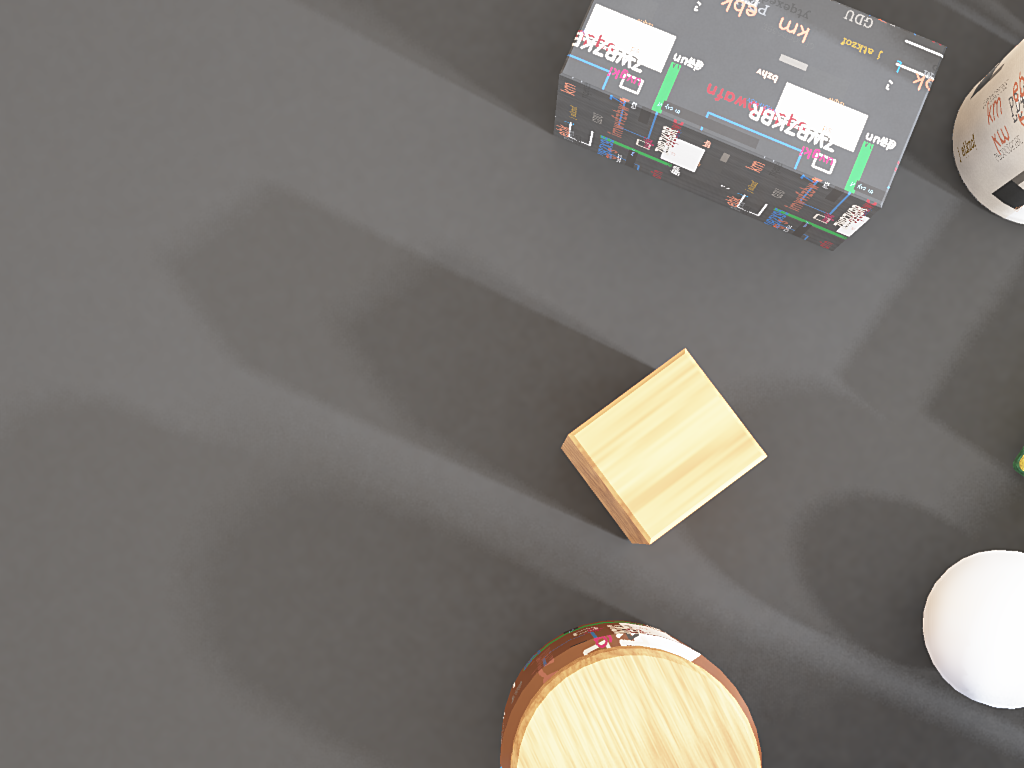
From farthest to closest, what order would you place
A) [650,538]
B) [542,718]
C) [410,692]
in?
[410,692] → [650,538] → [542,718]

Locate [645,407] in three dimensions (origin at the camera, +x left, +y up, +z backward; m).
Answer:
(-0.045, -0.008, -0.467)

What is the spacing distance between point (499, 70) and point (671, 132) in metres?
0.098

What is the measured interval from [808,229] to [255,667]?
0.272 m

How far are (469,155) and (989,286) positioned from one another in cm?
21.3

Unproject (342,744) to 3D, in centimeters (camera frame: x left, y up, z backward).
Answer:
(6.5, -13.8, -52.7)

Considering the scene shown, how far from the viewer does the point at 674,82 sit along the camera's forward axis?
47.8cm

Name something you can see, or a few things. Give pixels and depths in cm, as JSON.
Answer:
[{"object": "block", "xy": [662, 449], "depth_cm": 46.5}]

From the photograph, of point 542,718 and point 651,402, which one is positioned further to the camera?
point 651,402

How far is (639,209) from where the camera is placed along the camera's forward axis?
54.9 cm

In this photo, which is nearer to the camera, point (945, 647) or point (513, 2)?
point (945, 647)

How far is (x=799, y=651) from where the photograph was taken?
1.740ft

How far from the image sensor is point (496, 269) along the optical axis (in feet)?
1.794

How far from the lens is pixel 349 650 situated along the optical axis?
0.531 metres

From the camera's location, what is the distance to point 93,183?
551 millimetres

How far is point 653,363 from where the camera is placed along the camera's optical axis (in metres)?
0.543

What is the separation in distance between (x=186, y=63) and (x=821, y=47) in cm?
25.1

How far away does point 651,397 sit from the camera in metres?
0.467
